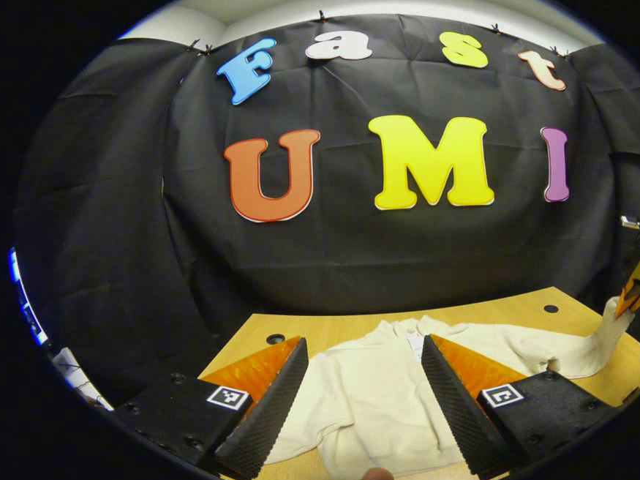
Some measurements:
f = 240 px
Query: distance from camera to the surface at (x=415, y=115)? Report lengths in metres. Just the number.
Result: 0.522
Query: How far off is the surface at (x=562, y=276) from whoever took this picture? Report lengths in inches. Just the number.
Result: 19.0
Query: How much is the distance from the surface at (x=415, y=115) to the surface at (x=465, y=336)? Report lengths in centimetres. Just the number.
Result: 67.2
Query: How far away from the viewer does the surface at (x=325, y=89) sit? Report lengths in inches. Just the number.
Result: 22.7
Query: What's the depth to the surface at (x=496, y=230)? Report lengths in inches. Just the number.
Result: 20.4
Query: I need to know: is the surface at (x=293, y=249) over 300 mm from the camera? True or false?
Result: True.
